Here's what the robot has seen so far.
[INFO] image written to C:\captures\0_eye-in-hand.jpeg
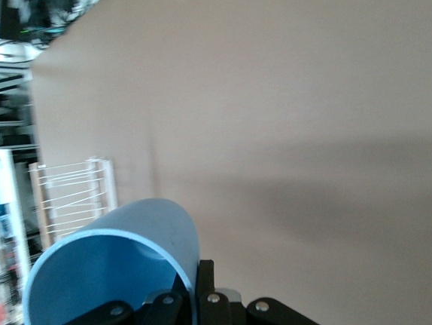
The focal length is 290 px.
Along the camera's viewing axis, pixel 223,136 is 48.6cm out.
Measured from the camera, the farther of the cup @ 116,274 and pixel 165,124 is pixel 165,124.
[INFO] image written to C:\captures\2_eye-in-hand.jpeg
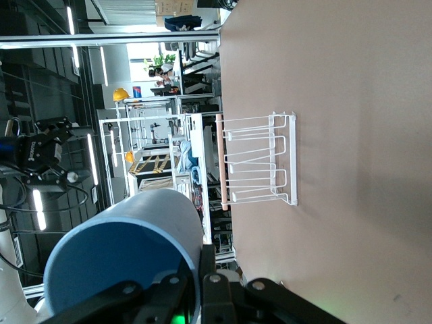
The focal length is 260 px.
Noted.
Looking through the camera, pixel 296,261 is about 71.9cm away.
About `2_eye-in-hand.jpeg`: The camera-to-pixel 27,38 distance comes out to 118.5cm.
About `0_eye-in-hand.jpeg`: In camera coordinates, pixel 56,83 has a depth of 107.2cm.
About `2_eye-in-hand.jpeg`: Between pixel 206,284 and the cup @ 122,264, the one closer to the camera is pixel 206,284.
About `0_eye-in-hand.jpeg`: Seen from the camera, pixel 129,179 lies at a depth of 75.9cm.
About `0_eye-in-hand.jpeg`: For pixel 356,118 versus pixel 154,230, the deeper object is pixel 356,118.
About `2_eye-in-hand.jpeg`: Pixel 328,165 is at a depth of 52.4cm.
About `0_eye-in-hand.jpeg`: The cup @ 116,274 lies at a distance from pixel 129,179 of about 58.3cm.
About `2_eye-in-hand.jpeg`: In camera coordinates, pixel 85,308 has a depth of 9.7cm.
